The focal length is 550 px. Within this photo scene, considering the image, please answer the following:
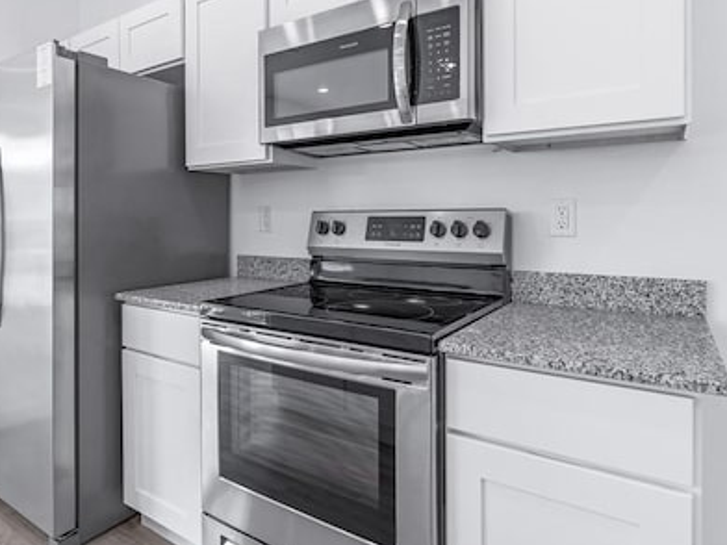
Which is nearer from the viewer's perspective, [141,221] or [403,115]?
[403,115]

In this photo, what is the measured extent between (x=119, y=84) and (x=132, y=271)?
2.39 ft

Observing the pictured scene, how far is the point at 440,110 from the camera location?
60.7 inches

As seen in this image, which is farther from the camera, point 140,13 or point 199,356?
point 140,13

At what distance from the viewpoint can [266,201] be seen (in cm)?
246

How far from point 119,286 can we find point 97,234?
231 mm

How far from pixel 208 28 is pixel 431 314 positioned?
1.47 meters

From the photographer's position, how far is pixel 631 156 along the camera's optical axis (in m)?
1.68

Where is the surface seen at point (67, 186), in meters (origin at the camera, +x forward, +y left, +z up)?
(1.82, 1.05, 0.30)

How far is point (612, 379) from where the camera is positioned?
1.15 m

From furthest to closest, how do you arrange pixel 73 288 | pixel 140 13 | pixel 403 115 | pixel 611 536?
pixel 140 13, pixel 73 288, pixel 403 115, pixel 611 536

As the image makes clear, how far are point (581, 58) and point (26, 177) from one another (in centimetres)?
188

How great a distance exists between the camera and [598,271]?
5.74 feet

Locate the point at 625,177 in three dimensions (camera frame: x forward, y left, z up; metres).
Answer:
(1.69, -0.78, 0.29)

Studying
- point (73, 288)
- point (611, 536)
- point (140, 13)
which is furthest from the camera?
point (140, 13)

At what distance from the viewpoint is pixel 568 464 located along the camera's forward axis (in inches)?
48.1

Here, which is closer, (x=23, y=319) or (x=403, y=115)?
(x=403, y=115)

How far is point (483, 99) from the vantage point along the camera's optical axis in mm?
1557

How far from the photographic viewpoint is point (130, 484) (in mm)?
2090

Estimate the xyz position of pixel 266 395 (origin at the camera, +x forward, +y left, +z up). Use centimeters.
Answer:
(161, 29, -36)

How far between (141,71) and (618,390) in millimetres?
2304

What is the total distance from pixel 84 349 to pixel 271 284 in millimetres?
768

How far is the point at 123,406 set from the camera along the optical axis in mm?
2091
